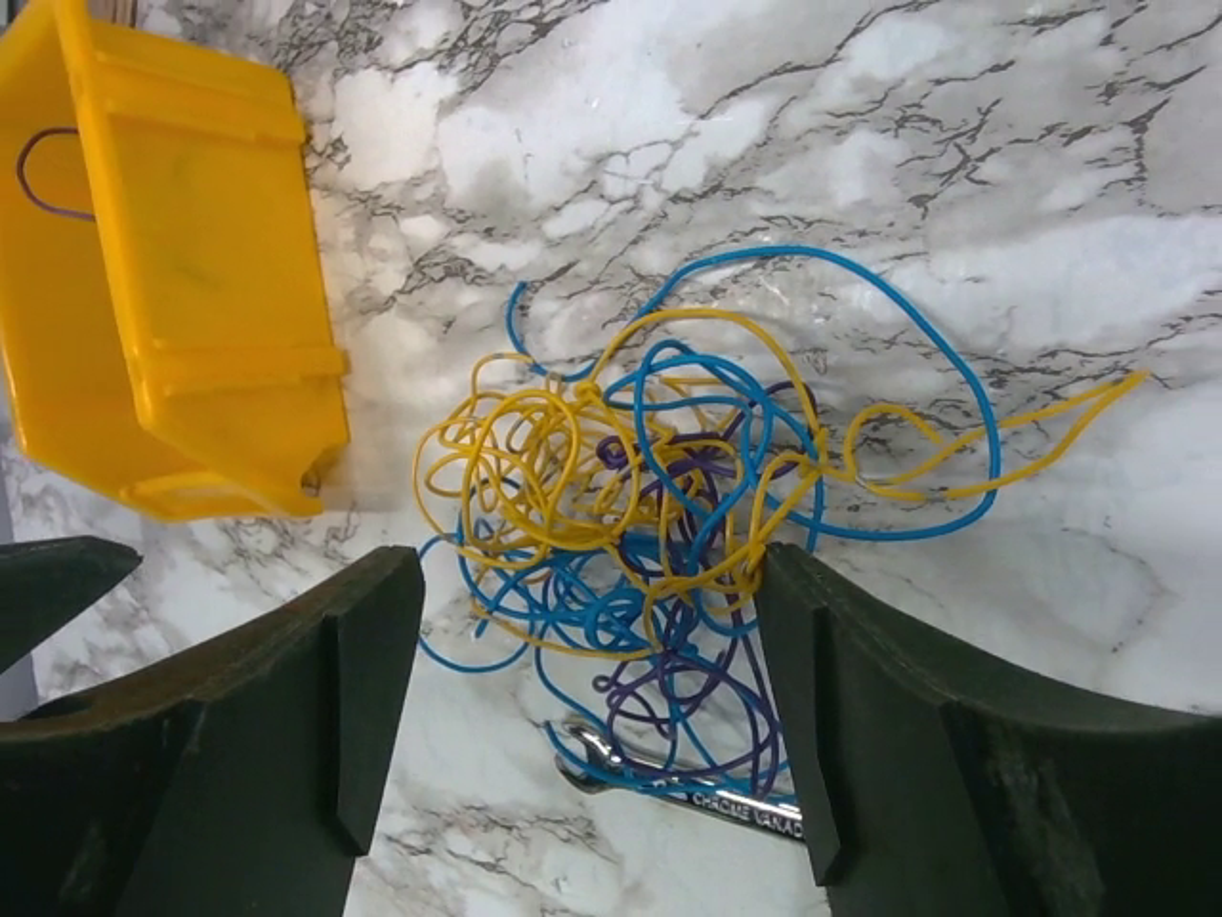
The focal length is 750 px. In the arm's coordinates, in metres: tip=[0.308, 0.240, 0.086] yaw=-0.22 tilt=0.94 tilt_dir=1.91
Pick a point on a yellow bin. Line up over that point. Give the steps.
Yellow bin: at (176, 363)
Where the gripper would land: (719, 516)
Error right in the image ≈ -0.161 m
Error up in the image ≈ 0.042 m
Image right, in the arm's axes = (cos(yaw), sin(yaw)) = (cos(-0.22), sin(-0.22)) = (0.976, -0.218)
Image up, in the arm's axes = (-sin(yaw), cos(yaw)) = (0.218, 0.976)
Move = error right × image right + error up × image up = -0.161 × (0.976, -0.218) + 0.042 × (0.218, 0.976) = (-0.148, 0.076) m
Goal = tip + move = (0.308, 0.240) + (-0.148, 0.076) = (0.160, 0.316) m
Distance to move = √((-0.148)² + 0.076²) = 0.166 m
Lined up already (within 0.02 m)? 0.166 ≥ 0.02, so no
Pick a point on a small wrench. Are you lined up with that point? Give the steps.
Small wrench: at (732, 807)
Where the gripper would land: (719, 516)
Error right in the image ≈ -0.004 m
Error up in the image ≈ -0.089 m
Image right, in the arm's axes = (cos(yaw), sin(yaw)) = (cos(-0.22), sin(-0.22)) = (0.976, -0.218)
Image up, in the arm's axes = (-sin(yaw), cos(yaw)) = (0.218, 0.976)
Move = error right × image right + error up × image up = -0.004 × (0.976, -0.218) + (-0.089) × (0.218, 0.976) = (-0.023, -0.086) m
Goal = tip + move = (0.308, 0.240) + (-0.023, -0.086) = (0.285, 0.154) m
Distance to move = √((-0.023)² + (-0.086)²) = 0.089 m
Lined up (within 0.02 m)? 0.089 ≥ 0.02, so no
